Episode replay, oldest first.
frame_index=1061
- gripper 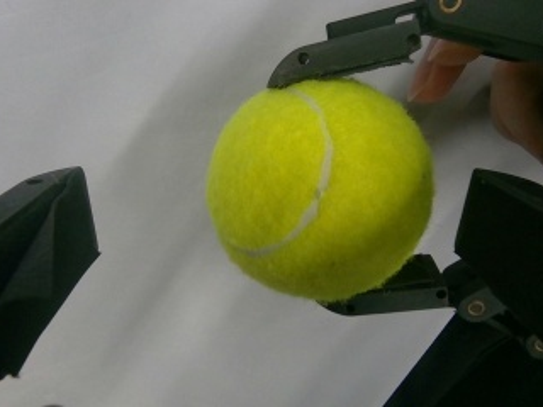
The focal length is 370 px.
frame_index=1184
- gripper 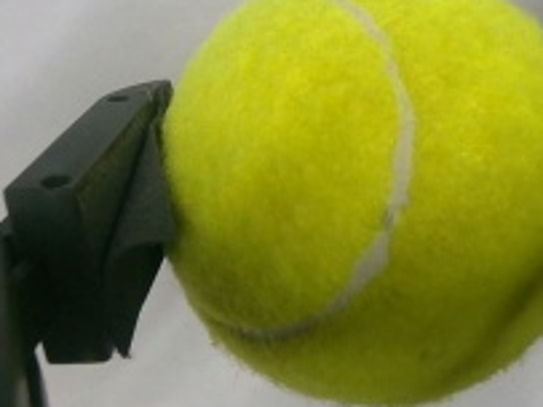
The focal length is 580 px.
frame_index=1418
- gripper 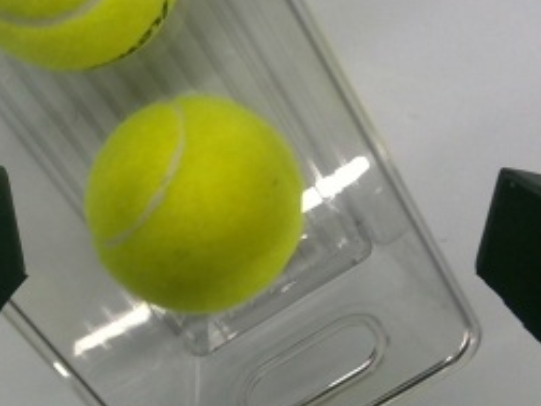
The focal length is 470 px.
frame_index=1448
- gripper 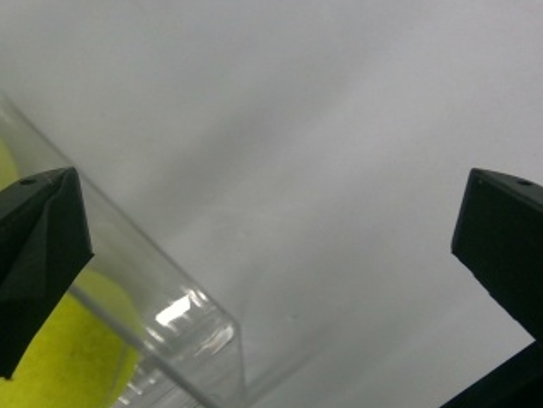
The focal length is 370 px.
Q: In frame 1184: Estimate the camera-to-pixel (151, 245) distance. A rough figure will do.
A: 9 cm.
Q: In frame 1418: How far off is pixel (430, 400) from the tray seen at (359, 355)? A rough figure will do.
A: 10 cm.
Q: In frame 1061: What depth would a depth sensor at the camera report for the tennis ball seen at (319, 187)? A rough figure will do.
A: 9 cm.
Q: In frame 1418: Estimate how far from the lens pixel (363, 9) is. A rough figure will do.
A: 17 cm.
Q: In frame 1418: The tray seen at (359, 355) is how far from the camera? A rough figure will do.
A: 15 cm.
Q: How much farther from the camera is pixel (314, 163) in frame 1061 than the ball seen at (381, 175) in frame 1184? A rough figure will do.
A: 2 cm.
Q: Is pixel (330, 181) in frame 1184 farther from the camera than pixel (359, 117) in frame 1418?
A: No.
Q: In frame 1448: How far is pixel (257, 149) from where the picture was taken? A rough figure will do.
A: 18 cm.
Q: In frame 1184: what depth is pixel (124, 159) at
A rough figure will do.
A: 9 cm.
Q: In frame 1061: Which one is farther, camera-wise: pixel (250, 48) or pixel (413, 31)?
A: Pixel (250, 48).
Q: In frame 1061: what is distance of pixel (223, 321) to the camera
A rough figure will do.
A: 19 cm.
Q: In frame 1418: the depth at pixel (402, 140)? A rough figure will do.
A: 19 cm.
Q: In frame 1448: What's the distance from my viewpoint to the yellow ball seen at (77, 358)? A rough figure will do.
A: 14 cm.
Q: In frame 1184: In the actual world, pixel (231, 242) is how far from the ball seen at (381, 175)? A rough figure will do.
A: 2 cm.
